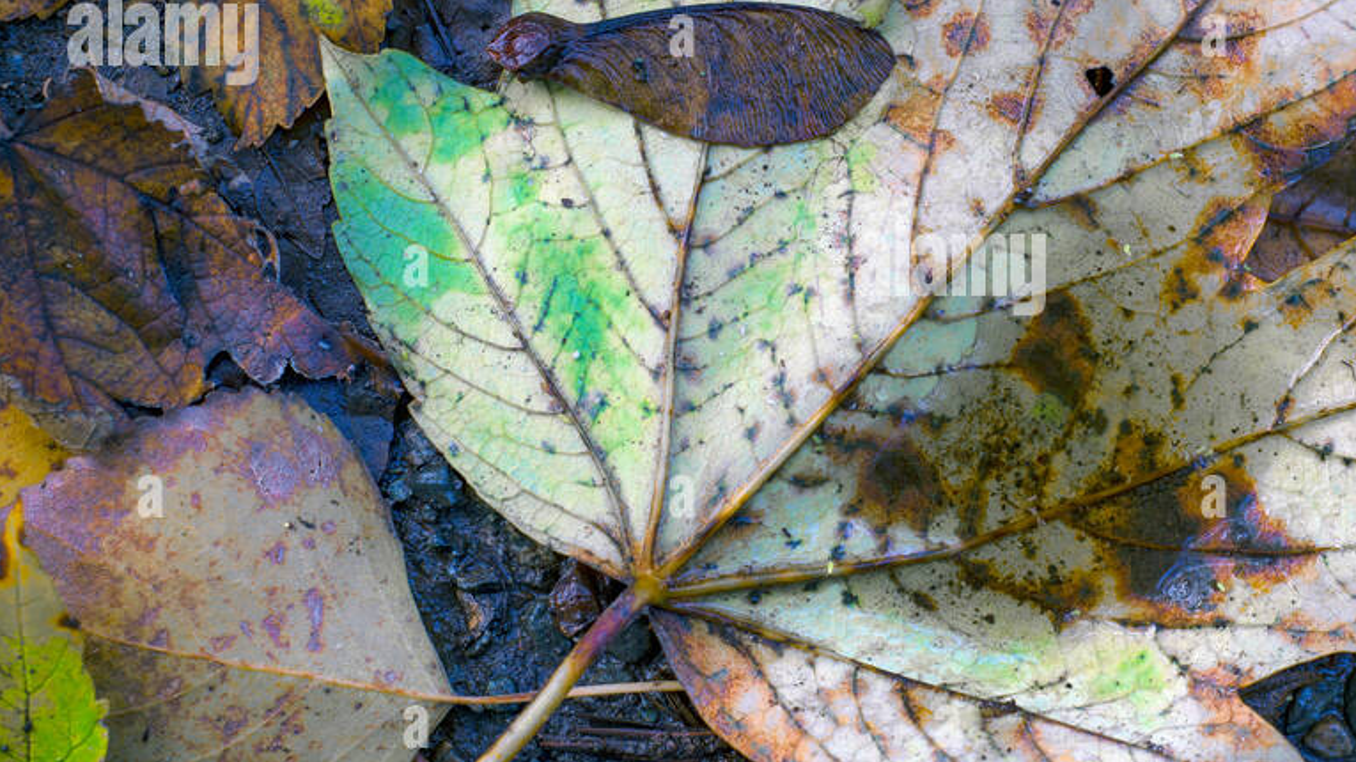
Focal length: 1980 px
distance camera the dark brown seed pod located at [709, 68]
About 18.6 cm.
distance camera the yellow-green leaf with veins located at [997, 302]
About 18.3 cm.
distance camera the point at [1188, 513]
About 18.2 cm.
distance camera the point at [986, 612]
About 18.5 cm.
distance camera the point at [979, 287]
About 18.2 cm.
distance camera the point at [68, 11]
About 21.0 cm.
